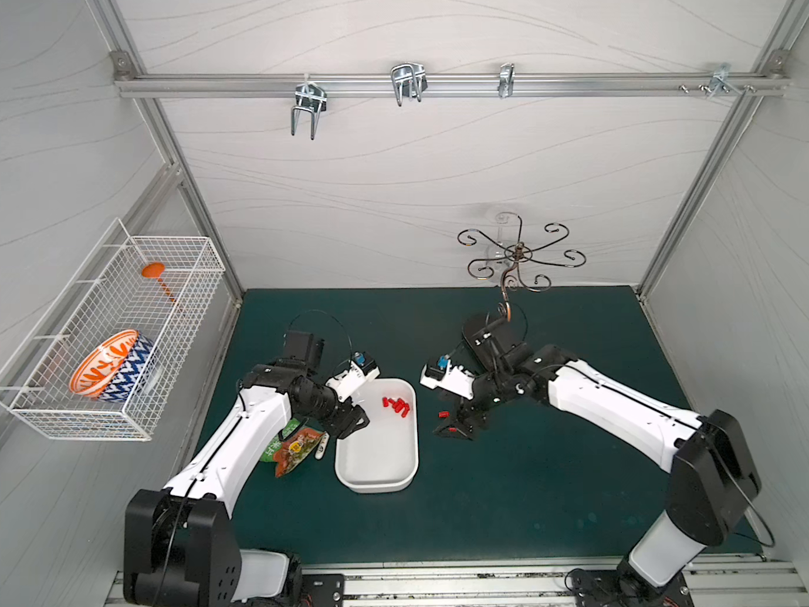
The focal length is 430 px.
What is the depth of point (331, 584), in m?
0.759
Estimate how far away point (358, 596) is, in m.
0.764
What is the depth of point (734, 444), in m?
0.471
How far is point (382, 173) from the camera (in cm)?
98.4
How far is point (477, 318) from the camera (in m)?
1.174
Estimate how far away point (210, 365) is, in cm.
113.1
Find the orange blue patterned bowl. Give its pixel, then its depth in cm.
(110, 374), 58.2 cm
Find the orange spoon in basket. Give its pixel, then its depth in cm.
(155, 269), 80.9 cm
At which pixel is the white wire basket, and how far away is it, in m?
(103, 358), 0.662 m
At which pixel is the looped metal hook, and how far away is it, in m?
(412, 77), 0.772 m
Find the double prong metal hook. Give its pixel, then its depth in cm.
(311, 96), 79.8 cm
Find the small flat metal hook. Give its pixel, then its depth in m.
(506, 84), 0.795 m
